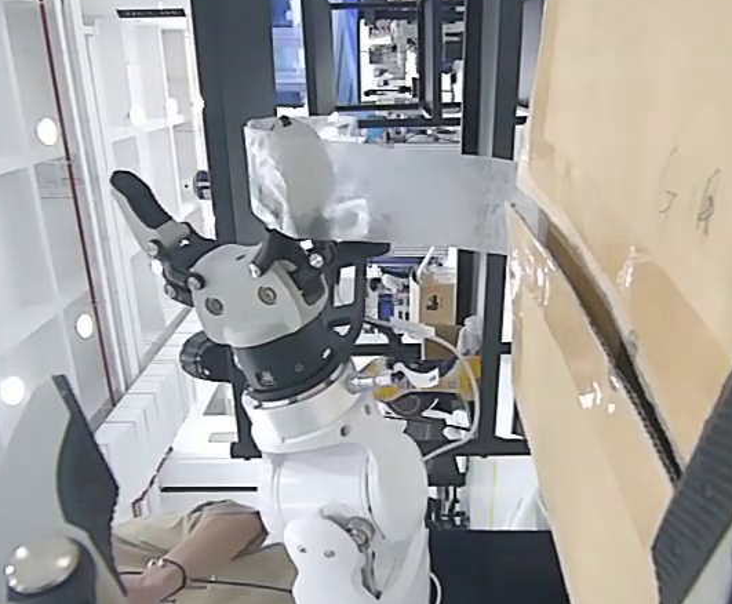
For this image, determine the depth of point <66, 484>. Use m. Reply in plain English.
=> Roughly 0.09 m from the viewpoint.
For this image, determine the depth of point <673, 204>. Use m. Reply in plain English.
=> Roughly 0.15 m from the viewpoint.
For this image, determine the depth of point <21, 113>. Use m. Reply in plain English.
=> Roughly 4.89 m from the viewpoint.
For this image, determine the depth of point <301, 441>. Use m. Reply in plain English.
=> Roughly 0.41 m from the viewpoint.
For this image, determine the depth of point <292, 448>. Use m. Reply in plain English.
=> Roughly 0.41 m from the viewpoint.
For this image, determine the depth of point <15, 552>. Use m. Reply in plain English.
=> Roughly 0.08 m from the viewpoint.
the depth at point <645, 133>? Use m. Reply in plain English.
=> It's 0.16 m away.
